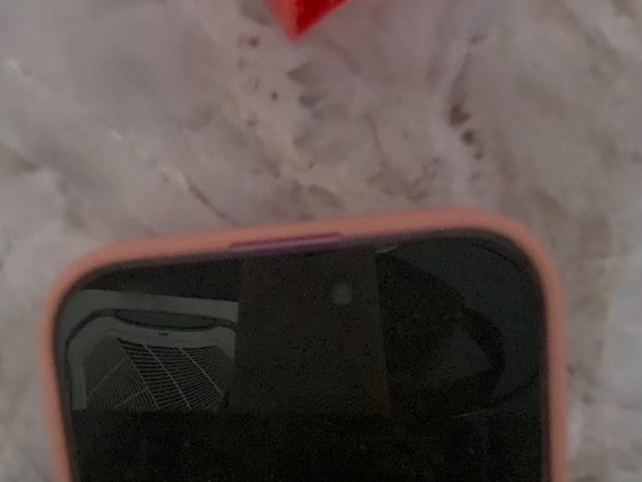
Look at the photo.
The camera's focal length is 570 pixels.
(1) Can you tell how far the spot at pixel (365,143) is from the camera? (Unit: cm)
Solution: 8.7 cm.
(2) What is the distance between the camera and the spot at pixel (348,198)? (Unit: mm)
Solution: It's about 87 mm away.
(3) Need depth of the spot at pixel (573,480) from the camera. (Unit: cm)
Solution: It's roughly 9.1 cm from the lens.
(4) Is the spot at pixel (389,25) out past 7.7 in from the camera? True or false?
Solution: False
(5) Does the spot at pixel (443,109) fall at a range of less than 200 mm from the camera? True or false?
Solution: True
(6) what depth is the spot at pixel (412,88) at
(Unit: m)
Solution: That's 0.087 m.
